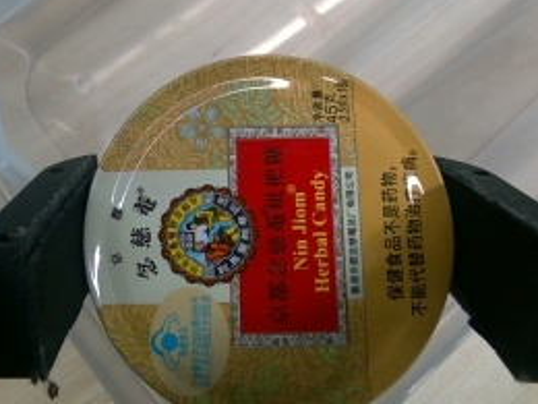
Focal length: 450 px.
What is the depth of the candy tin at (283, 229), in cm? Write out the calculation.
Actual size: about 6.6 cm
Endpoints: (87, 229), (450, 229)
Apparent size = 450 - 87 = 363 px
Depth = focal length * actual size / apparent size = 450 * 6.6 / 363 = 8.2 cm
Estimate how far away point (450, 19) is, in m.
0.223
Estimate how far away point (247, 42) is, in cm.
22.3
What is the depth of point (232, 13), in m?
0.227
